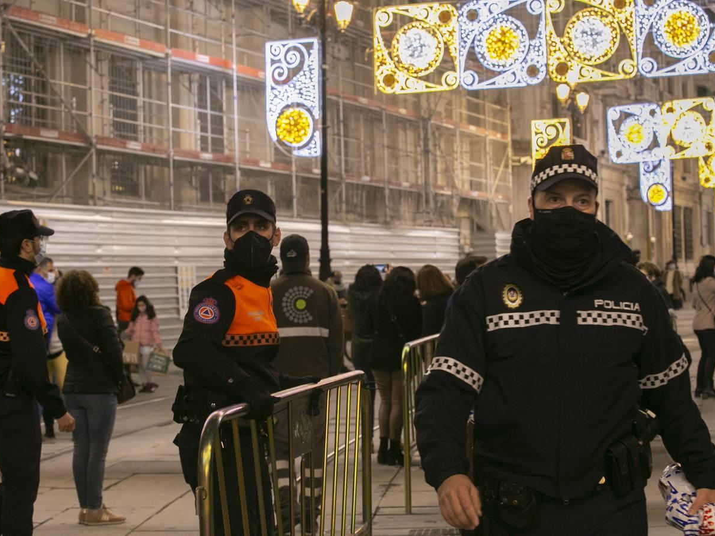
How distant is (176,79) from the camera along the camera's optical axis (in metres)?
25.7

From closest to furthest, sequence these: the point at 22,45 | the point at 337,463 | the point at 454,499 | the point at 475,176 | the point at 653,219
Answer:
the point at 454,499
the point at 337,463
the point at 22,45
the point at 475,176
the point at 653,219

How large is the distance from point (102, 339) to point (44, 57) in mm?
15216

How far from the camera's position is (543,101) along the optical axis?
45.7m

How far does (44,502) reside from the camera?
862 cm

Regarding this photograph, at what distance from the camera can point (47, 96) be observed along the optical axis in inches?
826

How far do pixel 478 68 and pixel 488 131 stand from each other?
295 centimetres

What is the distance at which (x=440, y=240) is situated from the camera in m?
35.8

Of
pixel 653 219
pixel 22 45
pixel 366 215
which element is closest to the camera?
pixel 22 45

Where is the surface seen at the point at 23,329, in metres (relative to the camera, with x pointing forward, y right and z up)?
(5.90, -1.69, -0.31)

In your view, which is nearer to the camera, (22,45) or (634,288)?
(634,288)

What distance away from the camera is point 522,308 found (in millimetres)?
3526

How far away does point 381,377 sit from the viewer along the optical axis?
10385 millimetres

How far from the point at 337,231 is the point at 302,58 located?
36.8 ft

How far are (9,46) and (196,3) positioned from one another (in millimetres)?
6329

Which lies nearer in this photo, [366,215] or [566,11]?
[366,215]

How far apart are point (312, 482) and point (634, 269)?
208 cm

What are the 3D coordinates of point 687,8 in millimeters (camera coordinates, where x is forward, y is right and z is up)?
(14239, 4016, 3154)

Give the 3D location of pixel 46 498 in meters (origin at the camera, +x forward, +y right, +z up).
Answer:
(8.82, -2.35, -1.74)

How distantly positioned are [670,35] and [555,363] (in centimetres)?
1169

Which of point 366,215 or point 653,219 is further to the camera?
point 653,219

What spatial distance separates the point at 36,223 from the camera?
20.4 feet

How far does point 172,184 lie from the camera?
24140 millimetres
